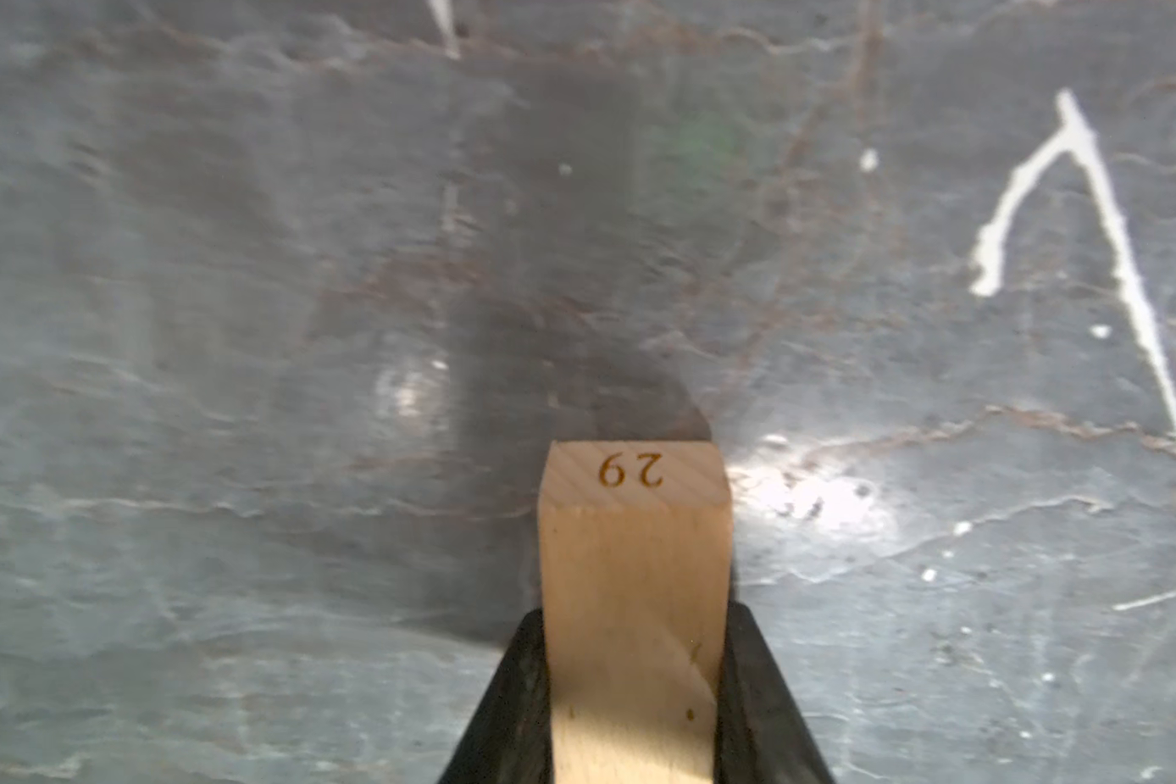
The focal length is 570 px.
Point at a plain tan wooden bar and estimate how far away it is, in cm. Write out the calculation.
Location: (635, 526)
Edge pixels: (547, 649), (721, 649)
Size in pixels = 721 - 547 = 174 px
True size ≈ 2.4 cm
Depth = focal length * true size / size in pixels = 570 * 2.4 / 174 = 7.9 cm
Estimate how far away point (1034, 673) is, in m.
0.107
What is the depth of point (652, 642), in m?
0.079
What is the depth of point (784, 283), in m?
0.078
